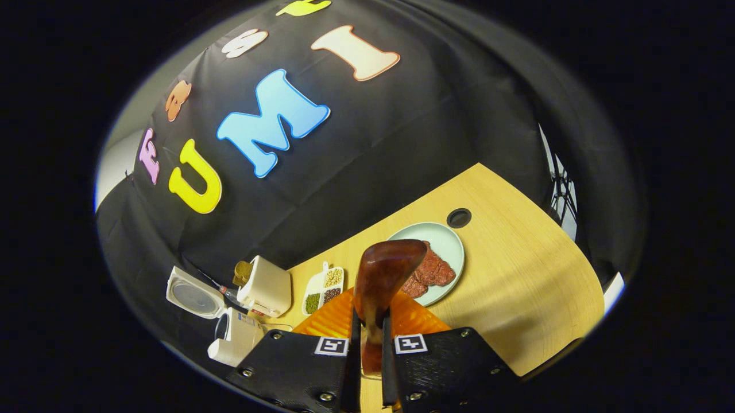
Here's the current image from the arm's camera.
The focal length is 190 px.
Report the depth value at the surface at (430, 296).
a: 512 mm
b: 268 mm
b
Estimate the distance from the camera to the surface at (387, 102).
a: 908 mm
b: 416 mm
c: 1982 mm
b
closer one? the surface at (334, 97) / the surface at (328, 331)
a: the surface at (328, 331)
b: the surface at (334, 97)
a
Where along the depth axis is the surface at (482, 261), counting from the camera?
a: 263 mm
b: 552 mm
a
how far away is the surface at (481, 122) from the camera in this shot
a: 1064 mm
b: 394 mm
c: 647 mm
b
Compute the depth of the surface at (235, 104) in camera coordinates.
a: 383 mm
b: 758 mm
a
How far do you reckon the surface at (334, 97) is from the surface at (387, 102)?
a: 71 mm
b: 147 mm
b
